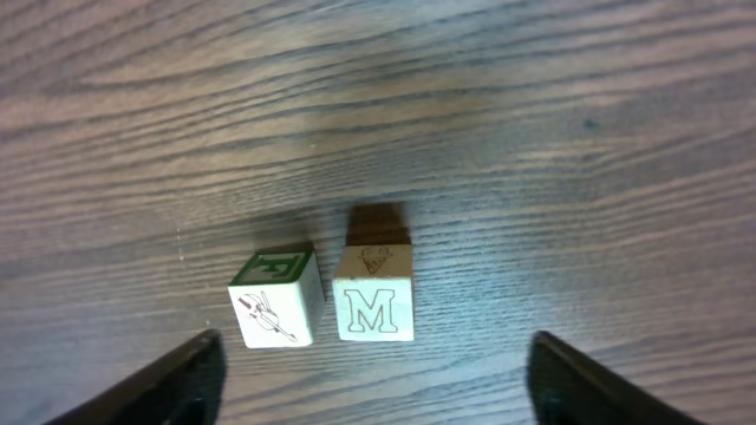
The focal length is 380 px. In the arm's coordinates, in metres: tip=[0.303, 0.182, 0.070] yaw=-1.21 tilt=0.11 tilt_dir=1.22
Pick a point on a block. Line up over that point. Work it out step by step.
Block: at (373, 275)
Where the gripper would land: (389, 228)
Offset right in the image: about -0.004 m
Offset up in the image: about -0.008 m
Image right, in the arm's axes = (cos(yaw), sin(yaw)) = (cos(-1.21), sin(-1.21)) = (0.353, -0.936)
Image up, in the arm's axes = (-sin(yaw), cos(yaw)) = (0.936, 0.353)
Move = offset right * image right + offset up * image up = -0.004 * (0.353, -0.936) + (-0.008) * (0.936, 0.353) = (-0.009, 0.001) m
Target = tip + move = (0.303, 0.182) + (-0.009, 0.001) = (0.294, 0.183) m
Length of the move = sqrt((-0.009)^2 + 0.001^2) = 0.009 m
Lined up to begin with (within 0.02 m)? 0.009 < 0.02, so yes
